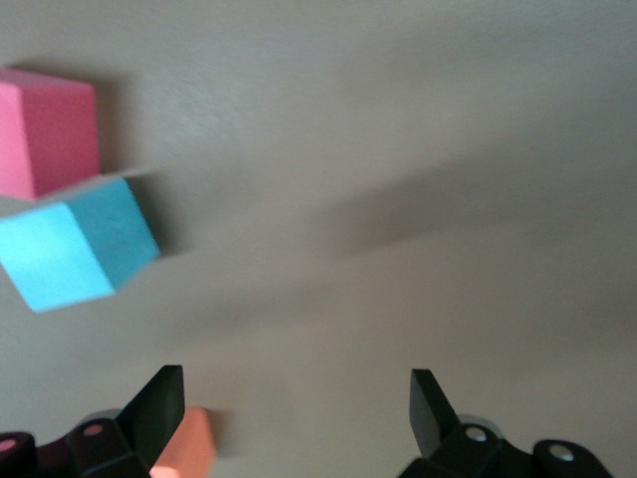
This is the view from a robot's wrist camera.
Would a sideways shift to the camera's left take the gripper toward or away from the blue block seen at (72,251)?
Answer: toward
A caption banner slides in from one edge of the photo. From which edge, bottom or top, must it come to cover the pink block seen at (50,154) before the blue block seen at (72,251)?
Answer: top
